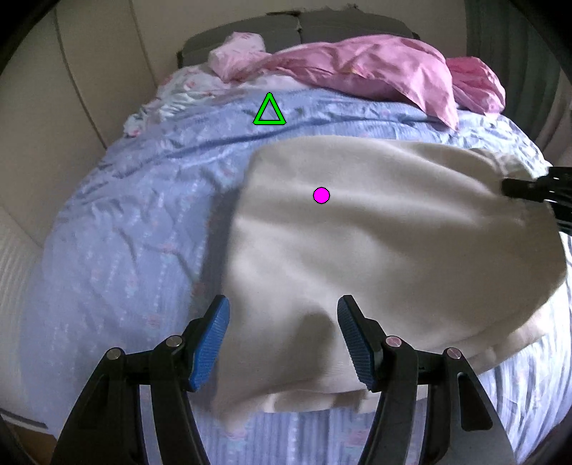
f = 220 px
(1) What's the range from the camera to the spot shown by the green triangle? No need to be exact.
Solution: approximately 380 mm
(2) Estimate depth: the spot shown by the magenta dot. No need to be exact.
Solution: approximately 183 mm
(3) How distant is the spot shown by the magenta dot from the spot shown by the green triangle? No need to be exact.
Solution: approximately 307 mm
